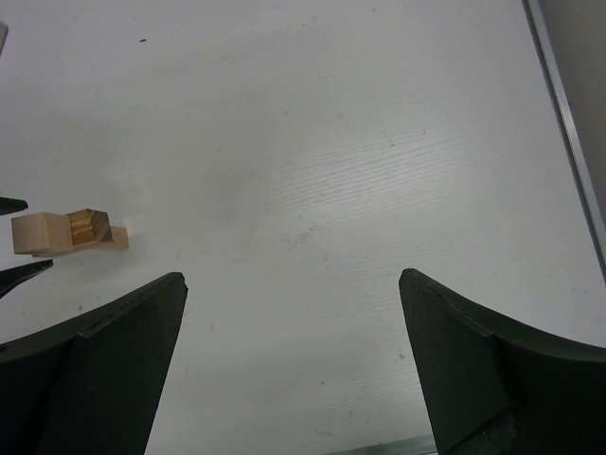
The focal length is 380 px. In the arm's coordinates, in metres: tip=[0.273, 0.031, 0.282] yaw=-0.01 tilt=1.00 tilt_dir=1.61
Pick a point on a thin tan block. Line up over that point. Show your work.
Thin tan block: at (39, 232)
Spot straight below the gripper: (321, 277)
Offset right in the image ~ -0.216 m
Offset up in the image ~ 0.037 m
Image right, in the arm's axes = (cos(yaw), sin(yaw)) = (cos(-0.01), sin(-0.01)) = (1.000, -0.010)
Image up, in the arm's axes = (-sin(yaw), cos(yaw)) = (0.010, 1.000)
Move = offset right * image right + offset up * image up = -0.216 * (1.000, -0.010) + 0.037 * (0.010, 1.000) = (-0.216, 0.039) m
New position = tip + move = (0.273, 0.031) + (-0.216, 0.039) = (0.057, 0.070) m
Length of the move = sqrt((-0.216)**2 + 0.039**2) = 0.219 m
Lined up before moving (within 0.02 m)? 0.219 >= 0.02, so no
